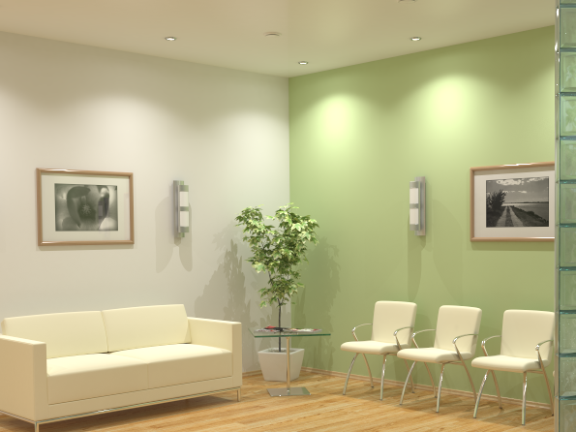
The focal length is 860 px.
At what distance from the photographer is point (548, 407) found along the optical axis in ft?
24.3

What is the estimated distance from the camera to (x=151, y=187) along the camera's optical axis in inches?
341

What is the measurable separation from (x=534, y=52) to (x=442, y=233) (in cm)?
188

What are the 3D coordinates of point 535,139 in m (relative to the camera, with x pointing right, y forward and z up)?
(2.19, 7.56, 0.67)

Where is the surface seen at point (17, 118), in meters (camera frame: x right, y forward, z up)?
(-2.38, 7.73, 0.85)

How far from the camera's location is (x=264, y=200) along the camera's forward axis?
9.66 m

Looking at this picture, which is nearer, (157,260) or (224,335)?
(224,335)

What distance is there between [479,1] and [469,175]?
189 centimetres

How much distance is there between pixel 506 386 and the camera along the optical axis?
7733 mm

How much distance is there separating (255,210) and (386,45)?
2.21m

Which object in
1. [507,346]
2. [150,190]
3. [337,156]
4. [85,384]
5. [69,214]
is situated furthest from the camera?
[337,156]

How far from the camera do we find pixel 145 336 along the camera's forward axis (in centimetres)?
807

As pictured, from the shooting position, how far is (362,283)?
29.8 feet

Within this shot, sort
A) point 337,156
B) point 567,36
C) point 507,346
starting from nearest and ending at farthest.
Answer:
point 567,36
point 507,346
point 337,156

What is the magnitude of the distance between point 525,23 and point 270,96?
10.7 feet

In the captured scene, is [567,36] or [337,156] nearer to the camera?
[567,36]

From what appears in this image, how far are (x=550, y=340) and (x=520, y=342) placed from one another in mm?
337

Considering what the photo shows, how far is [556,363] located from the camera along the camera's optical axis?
12.9 ft

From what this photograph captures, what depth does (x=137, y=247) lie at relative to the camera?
8.52 m

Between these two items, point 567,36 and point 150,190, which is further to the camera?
point 150,190

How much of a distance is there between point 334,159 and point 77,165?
2.78 meters

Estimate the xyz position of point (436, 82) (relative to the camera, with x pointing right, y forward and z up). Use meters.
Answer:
(1.44, 8.38, 1.29)

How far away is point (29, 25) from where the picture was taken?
7464 mm
